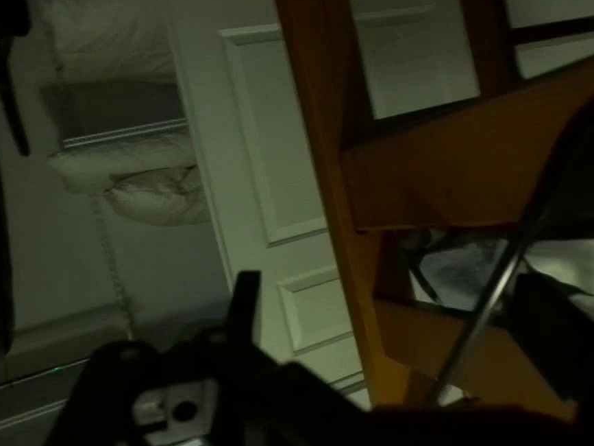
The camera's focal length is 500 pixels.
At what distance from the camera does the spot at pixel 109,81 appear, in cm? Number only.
182.5
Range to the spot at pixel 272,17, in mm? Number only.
1358
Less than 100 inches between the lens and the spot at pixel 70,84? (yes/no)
yes
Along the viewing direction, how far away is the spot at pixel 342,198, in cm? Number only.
56.0
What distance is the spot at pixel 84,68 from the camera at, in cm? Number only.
165.2
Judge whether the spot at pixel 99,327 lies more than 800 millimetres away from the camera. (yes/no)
yes
